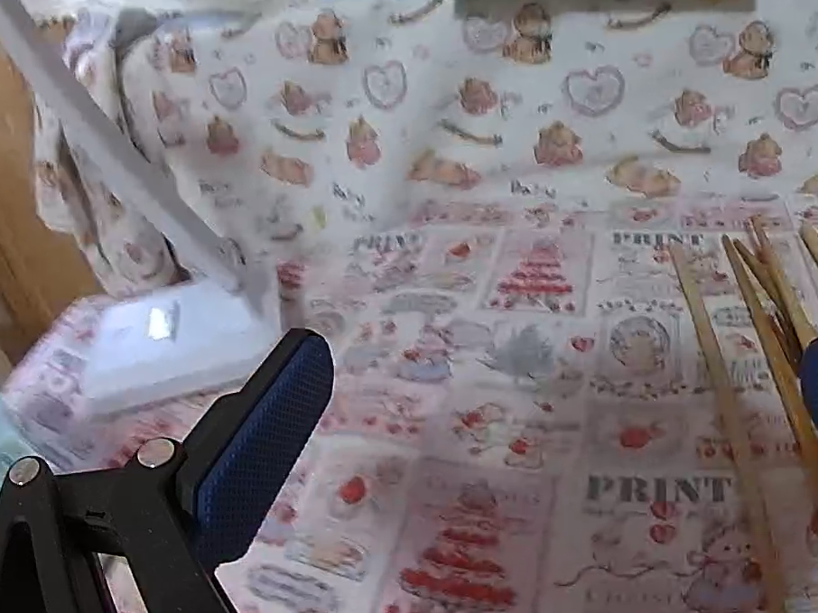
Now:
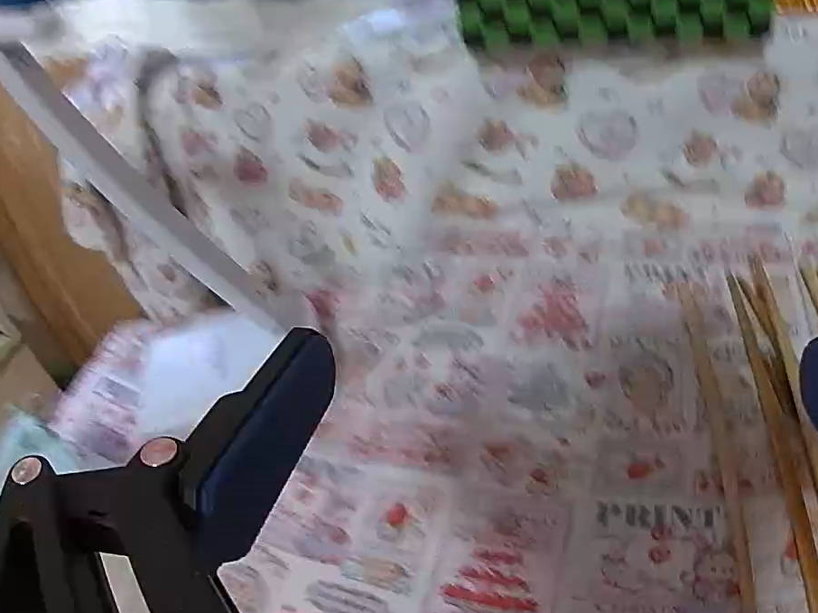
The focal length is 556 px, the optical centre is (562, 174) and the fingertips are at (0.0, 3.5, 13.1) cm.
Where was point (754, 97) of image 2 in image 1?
[745, 52]
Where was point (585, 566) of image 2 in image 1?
[573, 548]
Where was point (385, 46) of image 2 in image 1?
[365, 1]
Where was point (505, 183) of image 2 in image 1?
[485, 146]
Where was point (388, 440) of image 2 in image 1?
[349, 409]
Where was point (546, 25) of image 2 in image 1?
out of view
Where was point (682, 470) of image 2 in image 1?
[684, 437]
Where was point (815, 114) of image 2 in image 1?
[809, 72]
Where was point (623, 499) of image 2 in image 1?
[617, 471]
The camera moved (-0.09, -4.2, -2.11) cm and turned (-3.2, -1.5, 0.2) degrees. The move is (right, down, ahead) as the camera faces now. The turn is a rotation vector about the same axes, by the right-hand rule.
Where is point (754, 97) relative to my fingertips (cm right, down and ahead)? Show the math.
Same point in image 1: (745, 52)
Lens distortion: small
Corrected for the turn = (745, 52) rotated by (3.2, 1.5, -0.2) degrees = (764, 17)
Shift in y = 17 − 97 = -80 px
Pixels from centre = 17 − 174 = -157 px
Depth = (focal length × move down − pixels from centre × move ahead) ÷ shift = (556 × (-4.2) − (-157) × (-2.11)) ÷ (-80) = (-2335.2 − 331.27) ÷ (-80) = -2666.47 ÷ (-80) = 33.3 cm
Right of the camera ≈ 12.1 cm
Down from the camera ≈ -4.9 cm
From the fingertips = (right, down, depth) − fingertips = (12.1, -4.9, 33.3) − (0.0, 3.5, 13.1) = (12.1, -8.4, 20.2) cm
Between the fingers? no
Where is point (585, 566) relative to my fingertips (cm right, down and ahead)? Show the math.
Same point in image 1: (573, 548)
Lens distortion: too large to triangulate
Depth by eye ≈ 18.6 cm
Right of the camera ≈ 1.0 cm
Down from the camera ≈ 16.1 cm
From the fingertips = (right, down, depth) − fingertips = (1.0, 16.1, 18.6) − (0.0, 3.5, 13.1) = (1.0, 12.6, 5.5) cm
Between the fingers? no
